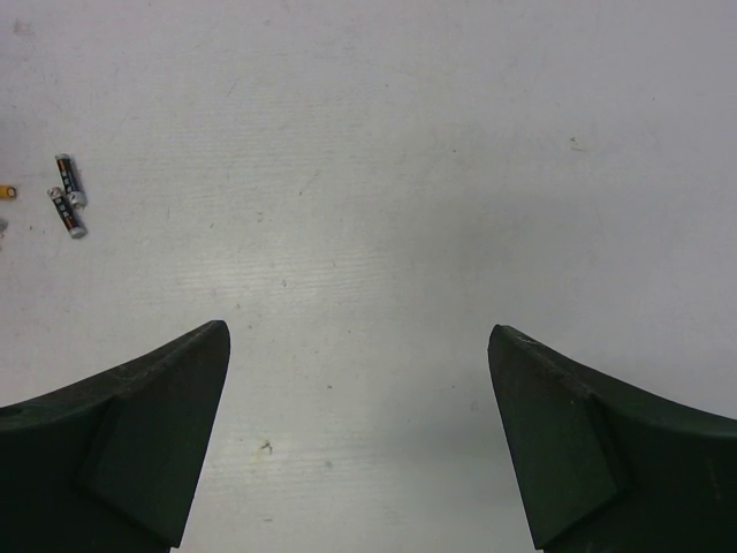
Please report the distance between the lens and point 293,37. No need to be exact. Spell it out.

Fourteen inches

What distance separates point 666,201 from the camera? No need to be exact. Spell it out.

Thirteen inches

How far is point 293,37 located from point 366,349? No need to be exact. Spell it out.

Ten inches

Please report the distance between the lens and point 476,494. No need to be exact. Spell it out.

Twelve inches

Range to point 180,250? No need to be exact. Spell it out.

Thirteen inches

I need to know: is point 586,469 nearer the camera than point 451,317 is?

Yes

